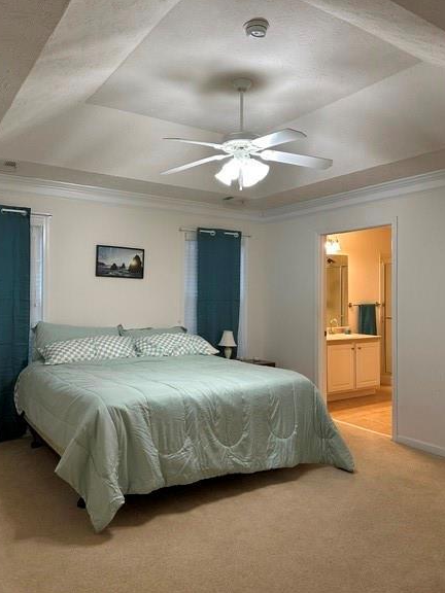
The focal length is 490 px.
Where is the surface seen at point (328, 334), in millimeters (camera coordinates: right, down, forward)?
(1407, 501, 6507)

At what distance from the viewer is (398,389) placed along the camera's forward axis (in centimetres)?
443

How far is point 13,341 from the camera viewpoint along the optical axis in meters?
4.32

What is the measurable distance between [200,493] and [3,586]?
4.39 feet

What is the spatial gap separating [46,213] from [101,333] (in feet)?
4.08

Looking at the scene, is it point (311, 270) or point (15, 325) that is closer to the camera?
point (15, 325)

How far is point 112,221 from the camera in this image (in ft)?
16.3

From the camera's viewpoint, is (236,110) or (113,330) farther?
(113,330)

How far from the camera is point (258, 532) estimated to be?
8.78 feet

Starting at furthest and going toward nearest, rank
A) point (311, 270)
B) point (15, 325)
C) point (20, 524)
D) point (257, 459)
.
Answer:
point (311, 270)
point (15, 325)
point (257, 459)
point (20, 524)

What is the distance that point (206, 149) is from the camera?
4.24m

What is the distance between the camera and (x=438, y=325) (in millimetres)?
4105

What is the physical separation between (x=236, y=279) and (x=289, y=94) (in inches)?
103

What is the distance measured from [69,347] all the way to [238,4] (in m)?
2.93

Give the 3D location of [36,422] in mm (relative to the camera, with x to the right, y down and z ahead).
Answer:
(-1351, 917, 3533)

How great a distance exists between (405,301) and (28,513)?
3391 millimetres

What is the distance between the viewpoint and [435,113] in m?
3.25

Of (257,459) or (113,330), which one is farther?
(113,330)

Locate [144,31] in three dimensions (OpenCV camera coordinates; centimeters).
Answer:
(-40, -135, 246)

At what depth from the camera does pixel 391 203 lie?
4.51 metres

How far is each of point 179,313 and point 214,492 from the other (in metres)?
2.46

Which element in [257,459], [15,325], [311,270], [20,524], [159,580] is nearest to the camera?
[159,580]

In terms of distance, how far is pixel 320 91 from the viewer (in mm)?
3370
